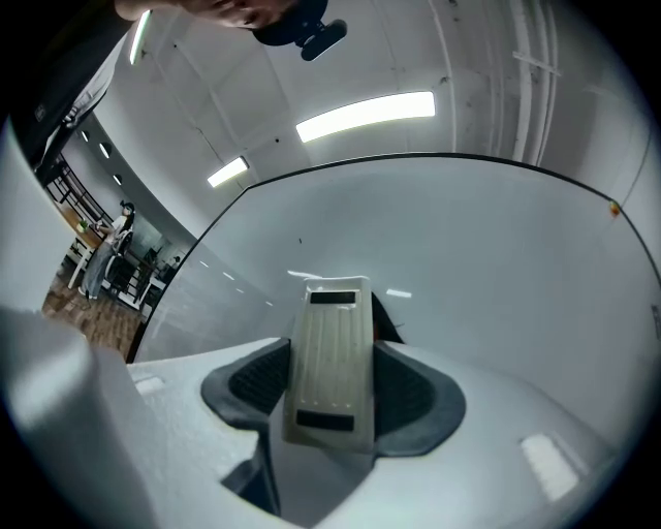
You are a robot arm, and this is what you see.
Would you say the spot at <192, 266> lies more than 0.19 metres from where the camera is?

Yep

Would you say the spot at <313, 199> or the spot at <304, 346> is farther from the camera? Tell me briefly.

The spot at <313, 199> is deeper.

I'd like the distance from the camera to the spot at <288, 336>. Give it in m. Tell me briefly.

It's 0.142 metres away.

How much distance lies between the spot at <313, 199> and the spot at <192, 266>, point to point (m)? Tell me briefly.

Around 0.393 metres, point to point.

